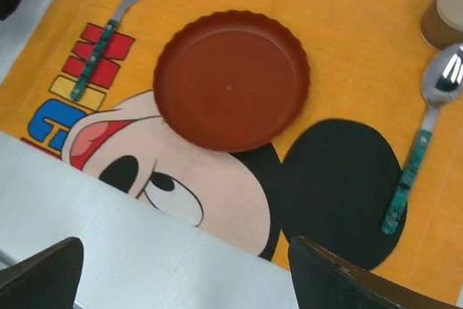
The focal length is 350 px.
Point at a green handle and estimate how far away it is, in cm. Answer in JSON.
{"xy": [91, 63], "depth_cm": 42.9}
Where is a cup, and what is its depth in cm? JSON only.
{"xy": [448, 23], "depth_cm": 34.8}
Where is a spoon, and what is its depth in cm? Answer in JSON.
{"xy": [446, 78], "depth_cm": 35.2}
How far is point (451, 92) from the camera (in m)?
0.354
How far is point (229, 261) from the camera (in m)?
0.356
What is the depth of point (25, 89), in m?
0.439
